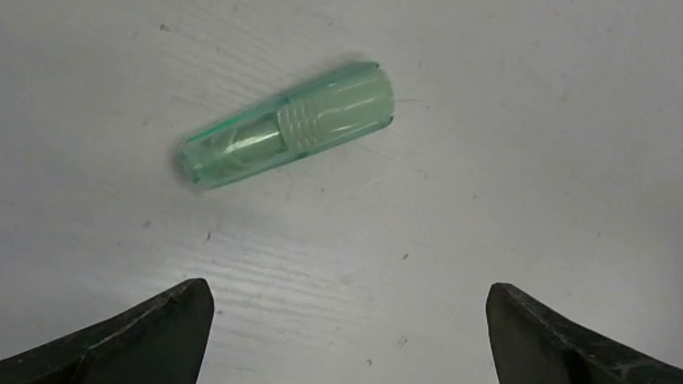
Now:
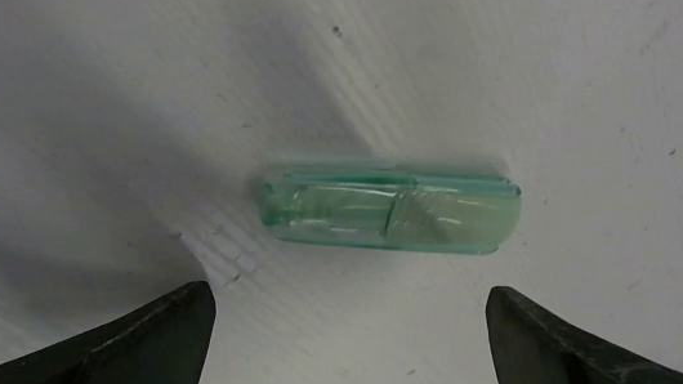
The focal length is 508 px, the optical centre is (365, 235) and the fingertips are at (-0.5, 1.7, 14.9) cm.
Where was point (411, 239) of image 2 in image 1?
[312, 142]
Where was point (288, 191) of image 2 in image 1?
[197, 151]
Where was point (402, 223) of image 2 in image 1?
[296, 134]
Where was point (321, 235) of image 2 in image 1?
[240, 171]
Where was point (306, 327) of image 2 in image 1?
[277, 272]
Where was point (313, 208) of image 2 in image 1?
[221, 155]
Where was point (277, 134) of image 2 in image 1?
[169, 118]
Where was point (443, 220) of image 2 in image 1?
[330, 117]
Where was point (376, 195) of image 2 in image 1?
[262, 122]
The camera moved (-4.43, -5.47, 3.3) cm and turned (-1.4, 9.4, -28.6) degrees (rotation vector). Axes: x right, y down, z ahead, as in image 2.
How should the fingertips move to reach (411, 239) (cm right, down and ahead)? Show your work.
Match in image 1: (312, 142)
Lens distortion: small
Without the rotation = (312, 142) rotated by (1.4, -9.4, 28.6) degrees = (285, 92)
Disparity in y = 92 - 239 = -147 px
Pixels from centre = 92 - 235 = -143 px
Depth = (focal length * move down - pixels from centre * move ahead) / disparity = (508 * (-5.47) - (-143) * 3.3) / (-147) = (-2778.76 - (-471.9)) / (-147) = -2306.86 / (-147) = 15.7 cm
Right of the camera = (x - centre x) * depth / focal length = (411 - 365) * 15.7 / 508 = 1.4 cm
Down from the camera = (y - centre y) * depth / focal length = (239 - 235) * 15.7 / 508 = 0.1 cm
Offset = (right, down, depth) - fingertips = (1.4, 0.1, 15.7) - (-0.5, 1.7, 14.9) = (1.9, -1.6, 0.8) cm
Between the fingers? no
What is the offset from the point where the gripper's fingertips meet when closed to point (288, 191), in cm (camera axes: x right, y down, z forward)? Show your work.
Match in image 1: (197, 151)
Lens distortion: small
Without the rotation = (197, 151) rotated by (1.4, -9.4, 28.6) degrees = (171, 37)
Disparity in y = 37 - 191 = -154 px
Pixels from centre = 37 - 235 = -198 px
Depth = (focal length * move down - pixels from centre * move ahead) / disparity = (508 * (-5.47) - (-198) * 3.3) / (-154) = (-2778.76 - (-653.4)) / (-154) = -2125.36 / (-154) = 13.8 cm
Right of the camera = (x - centre x) * depth / focal length = (288 - 365) * 13.8 / 508 = -2.1 cm
Down from the camera = (y - centre y) * depth / focal length = (191 - 235) * 13.8 / 508 = -1.2 cm
Offset = (right, down, depth) - fingertips = (-2.1, -1.2, 13.8) - (-0.5, 1.7, 14.9) = (-1.6, -2.9, -1.1) cm
Between the fingers? no
